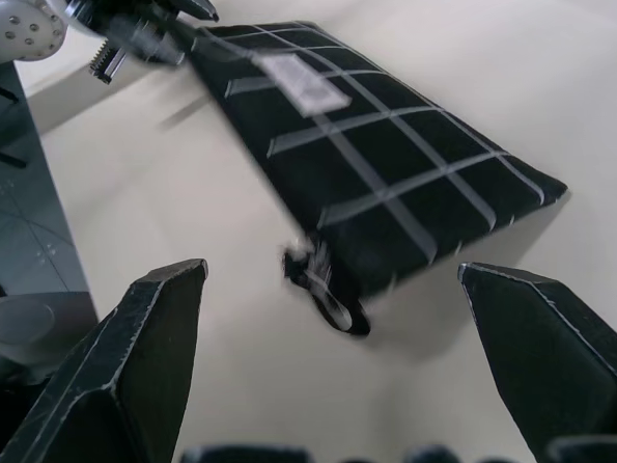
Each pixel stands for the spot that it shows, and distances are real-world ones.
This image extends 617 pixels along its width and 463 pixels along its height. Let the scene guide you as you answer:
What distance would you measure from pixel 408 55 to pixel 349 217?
16.0cm

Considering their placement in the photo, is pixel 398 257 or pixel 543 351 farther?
pixel 398 257

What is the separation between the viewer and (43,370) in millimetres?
391

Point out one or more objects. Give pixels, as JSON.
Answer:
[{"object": "pull cord", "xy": [330, 296]}]

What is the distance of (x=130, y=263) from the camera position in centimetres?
23.1

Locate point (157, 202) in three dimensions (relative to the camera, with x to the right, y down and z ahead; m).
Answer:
(-0.093, -0.018, 0.250)

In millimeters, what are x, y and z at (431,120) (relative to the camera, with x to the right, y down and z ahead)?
(61, -55, 203)

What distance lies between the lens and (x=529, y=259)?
6.88 inches

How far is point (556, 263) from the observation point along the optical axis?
0.172 metres

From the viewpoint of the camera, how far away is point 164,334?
0.233ft

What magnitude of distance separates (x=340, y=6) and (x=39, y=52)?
0.785ft

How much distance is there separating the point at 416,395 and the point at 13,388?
0.400 m

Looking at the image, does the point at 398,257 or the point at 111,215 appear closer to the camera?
the point at 398,257

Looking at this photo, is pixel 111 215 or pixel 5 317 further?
pixel 5 317

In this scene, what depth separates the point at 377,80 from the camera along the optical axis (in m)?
0.231

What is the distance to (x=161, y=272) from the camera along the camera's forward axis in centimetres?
9.0

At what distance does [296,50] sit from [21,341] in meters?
0.369

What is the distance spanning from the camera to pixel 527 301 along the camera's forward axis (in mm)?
77
